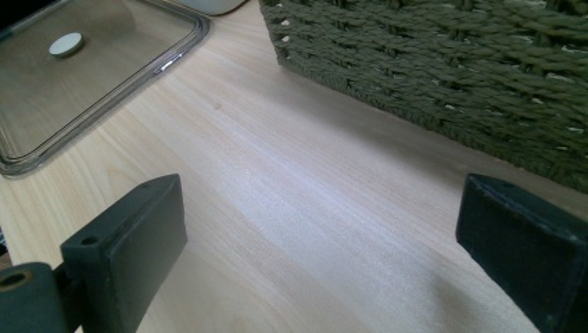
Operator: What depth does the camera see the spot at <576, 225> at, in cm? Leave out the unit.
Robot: 6.2
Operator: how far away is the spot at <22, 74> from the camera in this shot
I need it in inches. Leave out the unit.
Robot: 12.2
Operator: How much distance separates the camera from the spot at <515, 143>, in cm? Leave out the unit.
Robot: 12.3
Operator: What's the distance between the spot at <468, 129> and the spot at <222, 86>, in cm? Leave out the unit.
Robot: 15.9
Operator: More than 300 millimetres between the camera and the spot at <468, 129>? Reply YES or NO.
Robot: NO
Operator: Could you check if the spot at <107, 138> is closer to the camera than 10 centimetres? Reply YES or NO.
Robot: NO
